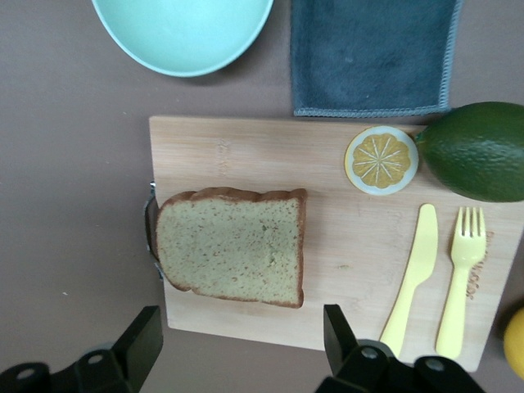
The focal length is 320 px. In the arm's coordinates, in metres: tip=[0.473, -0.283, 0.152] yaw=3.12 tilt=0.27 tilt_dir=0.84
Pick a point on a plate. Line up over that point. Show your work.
Plate: pixel (175, 37)
Going straight down, the gripper lands at: (275, 220)
Offset right in the picture ≈ -0.081 m
Offset up in the picture ≈ 0.151 m
Picture right, in the arm's axes = (cos(yaw), sin(yaw)) = (cos(3.12), sin(3.12)) = (-1.000, 0.022)
Picture up, in the arm's axes = (-sin(yaw), cos(yaw)) = (-0.022, -1.000)
Move = offset right · picture right + offset up · picture up = -0.081 · (-1.000, 0.022) + 0.151 · (-0.022, -1.000) = (0.078, -0.153) m
Target = tip + move = (0.473, -0.283) + (0.078, -0.153) = (0.551, -0.436) m
Distance to move = √(0.078² + (-0.153)²) = 0.172 m
Lined up before the move (within 0.02 m)? 0.172 ≥ 0.02, so no
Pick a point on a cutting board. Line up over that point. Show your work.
Cutting board: pixel (359, 232)
Going straight down, the gripper lands at: (275, 220)
Offset right in the picture ≈ 0.075 m
Offset up in the picture ≈ -0.014 m
Picture right, in the arm's axes = (cos(yaw), sin(yaw)) = (cos(3.12), sin(3.12)) = (-1.000, 0.022)
Picture up, in the arm's axes = (-sin(yaw), cos(yaw)) = (-0.022, -1.000)
Move = offset right · picture right + offset up · picture up = 0.075 · (-1.000, 0.022) + (-0.014) · (-0.022, -1.000) = (-0.075, 0.016) m
Target = tip + move = (0.473, -0.283) + (-0.075, 0.016) = (0.398, -0.267) m
Distance to move = √((-0.075)² + 0.016²) = 0.077 m
Lined up before the move (within 0.02 m)? 0.077 ≥ 0.02, so no
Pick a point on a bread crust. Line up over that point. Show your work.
Bread crust: pixel (230, 194)
Going straight down, the gripper lands at: (275, 220)
Offset right in the picture ≈ -0.040 m
Offset up in the picture ≈ 0.021 m
Picture right, in the arm's axes = (cos(yaw), sin(yaw)) = (cos(3.12), sin(3.12)) = (-1.000, 0.022)
Picture up, in the arm's axes = (-sin(yaw), cos(yaw)) = (-0.022, -1.000)
Move = offset right · picture right + offset up · picture up = -0.040 · (-1.000, 0.022) + 0.021 · (-0.022, -1.000) = (0.040, -0.022) m
Target = tip + move = (0.473, -0.283) + (0.040, -0.022) = (0.513, -0.305) m
Distance to move = √(0.040² + (-0.022)²) = 0.046 m
Lined up before the move (within 0.02 m)? 0.046 ≥ 0.02, so no
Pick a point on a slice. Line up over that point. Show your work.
Slice: pixel (230, 243)
Going straight down, the gripper lands at: (275, 220)
Offset right in the picture ≈ -0.041 m
Offset up in the picture ≈ -0.026 m
Picture right, in the arm's axes = (cos(yaw), sin(yaw)) = (cos(3.12), sin(3.12)) = (-1.000, 0.022)
Picture up, in the arm's axes = (-sin(yaw), cos(yaw)) = (-0.022, -1.000)
Move = offset right · picture right + offset up · picture up = -0.041 · (-1.000, 0.022) + (-0.026) · (-0.022, -1.000) = (0.042, 0.025) m
Target = tip + move = (0.473, -0.283) + (0.042, 0.025) = (0.515, -0.258) m
Distance to move = √(0.042² + 0.025²) = 0.049 m
Lined up before the move (within 0.02 m)? 0.049 ≥ 0.02, so no
